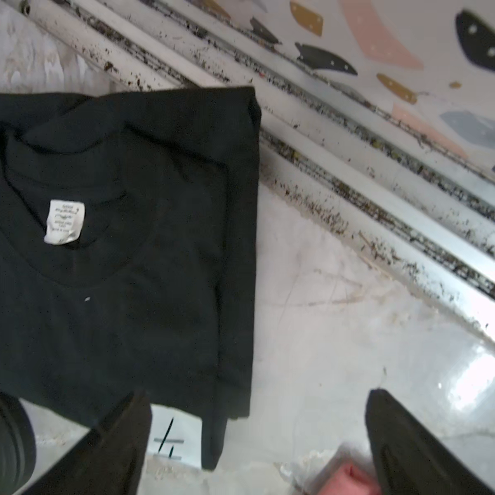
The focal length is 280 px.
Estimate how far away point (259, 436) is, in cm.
19.5
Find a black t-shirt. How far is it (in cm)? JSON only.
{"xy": [109, 300], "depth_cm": 19.5}
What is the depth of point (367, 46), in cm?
14.0
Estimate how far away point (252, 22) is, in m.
0.19
